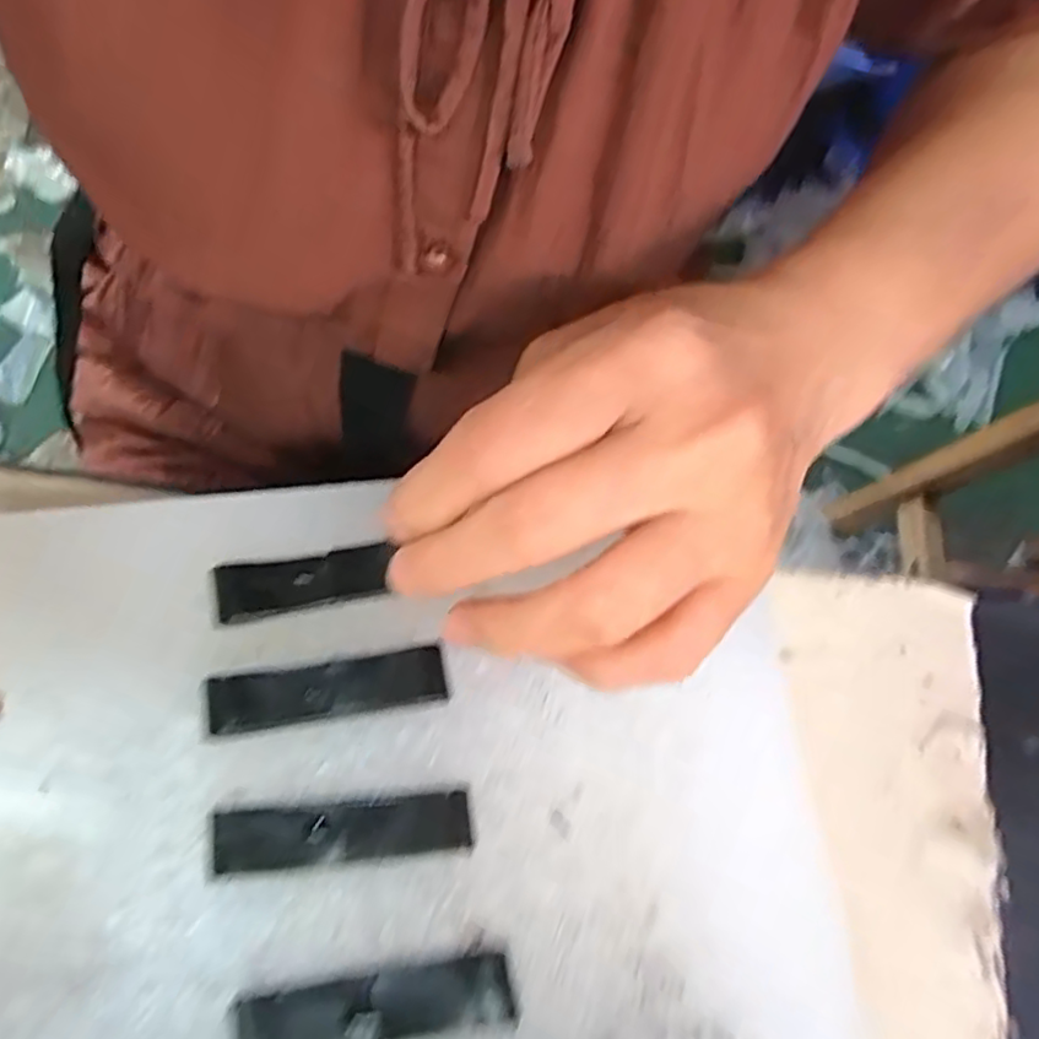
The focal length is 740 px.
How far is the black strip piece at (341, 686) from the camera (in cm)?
19.9
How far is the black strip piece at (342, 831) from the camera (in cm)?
18.8
